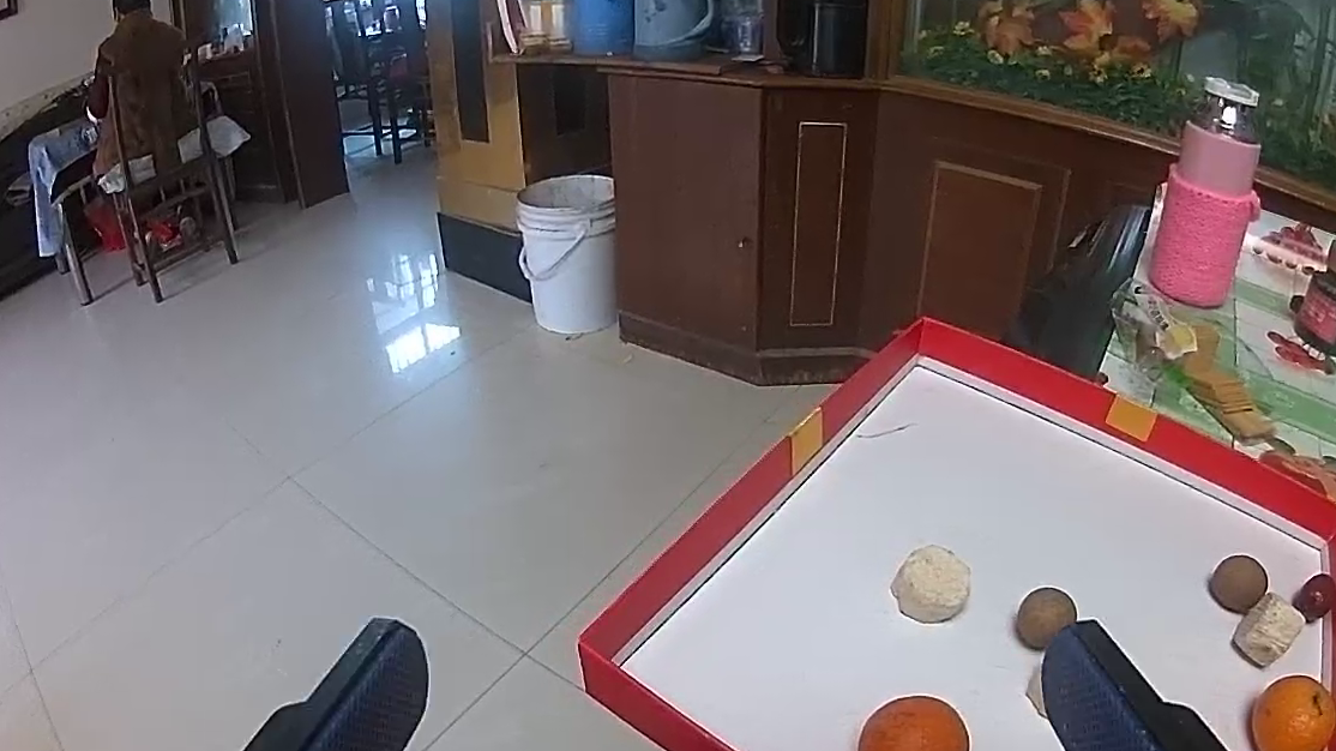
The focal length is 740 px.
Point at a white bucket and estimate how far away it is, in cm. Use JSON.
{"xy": [570, 253], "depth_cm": 184.7}
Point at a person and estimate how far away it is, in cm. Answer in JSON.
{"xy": [138, 91], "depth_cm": 184.1}
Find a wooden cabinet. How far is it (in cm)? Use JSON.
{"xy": [744, 223], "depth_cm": 156.3}
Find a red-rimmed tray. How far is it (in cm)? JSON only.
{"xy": [708, 559], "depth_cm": 26.5}
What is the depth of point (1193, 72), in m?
1.123
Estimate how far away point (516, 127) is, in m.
1.883
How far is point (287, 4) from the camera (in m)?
2.512
